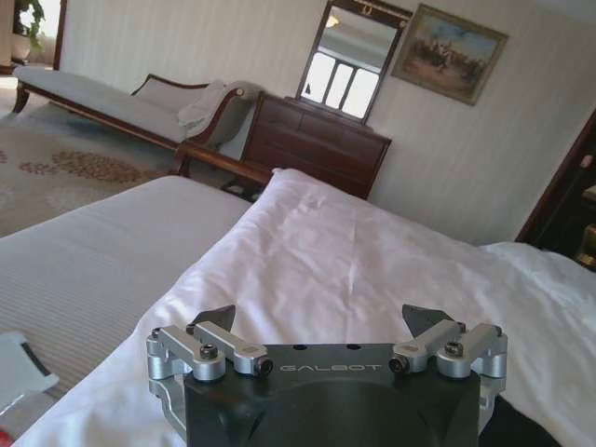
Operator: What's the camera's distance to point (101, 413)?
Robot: 36.0 cm
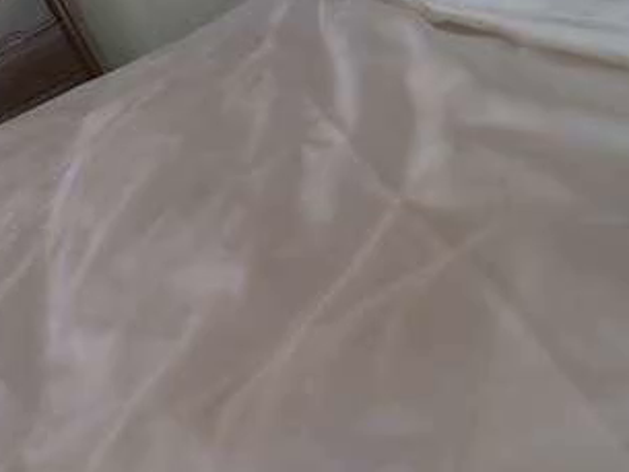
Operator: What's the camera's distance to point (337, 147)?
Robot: 57.3 cm
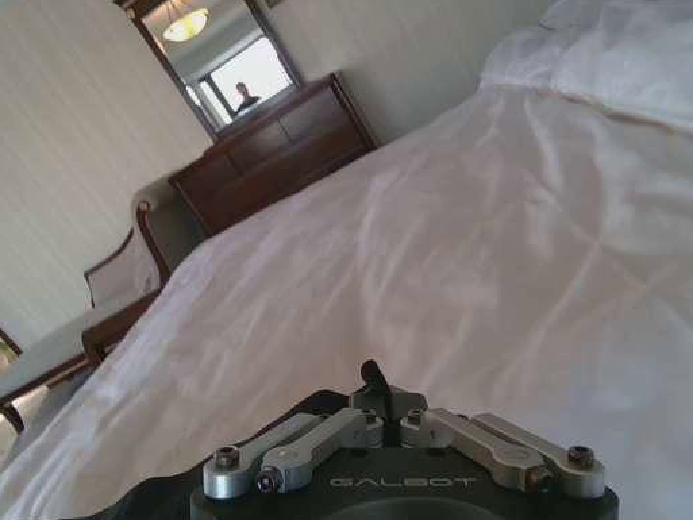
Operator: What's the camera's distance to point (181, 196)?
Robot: 331.5 cm
